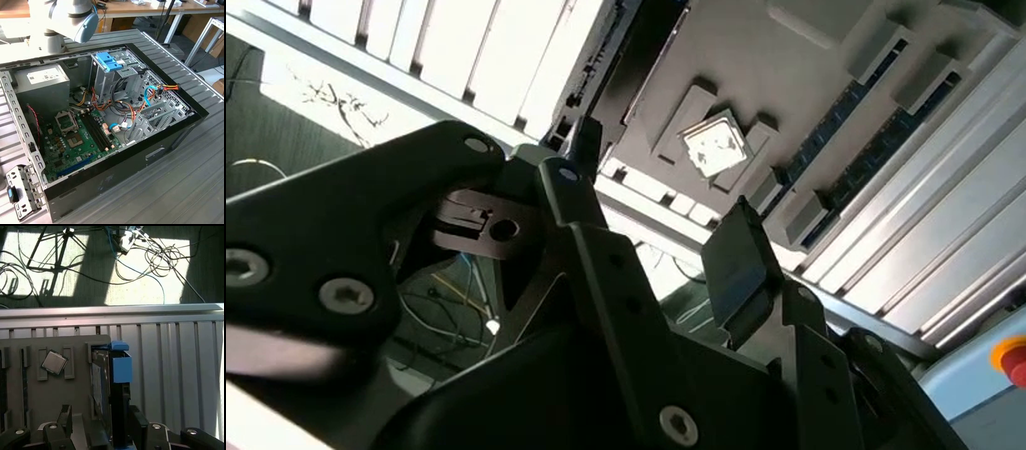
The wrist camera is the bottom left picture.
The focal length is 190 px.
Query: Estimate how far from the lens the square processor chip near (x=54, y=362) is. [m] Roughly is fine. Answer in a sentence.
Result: The estimated depth of the square processor chip near (x=54, y=362) from the camera is 0.32 meters.
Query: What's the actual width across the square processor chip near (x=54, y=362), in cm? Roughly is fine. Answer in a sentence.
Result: The physical width of the square processor chip near (x=54, y=362) comes out to 4 centimeters.
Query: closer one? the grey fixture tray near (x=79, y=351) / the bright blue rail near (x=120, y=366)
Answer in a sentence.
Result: Of the grey fixture tray near (x=79, y=351) and the bright blue rail near (x=120, y=366), the camera is closer to the bright blue rail.
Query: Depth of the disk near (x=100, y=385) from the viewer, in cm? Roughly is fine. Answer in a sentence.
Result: Looking through the camera, the disk near (x=100, y=385) is about 24 centimeters away.
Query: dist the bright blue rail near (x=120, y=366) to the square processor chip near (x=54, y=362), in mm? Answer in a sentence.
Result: The estimated distance from the square processor chip near (x=54, y=362) to the bright blue rail near (x=120, y=366) is 160 millimeters.
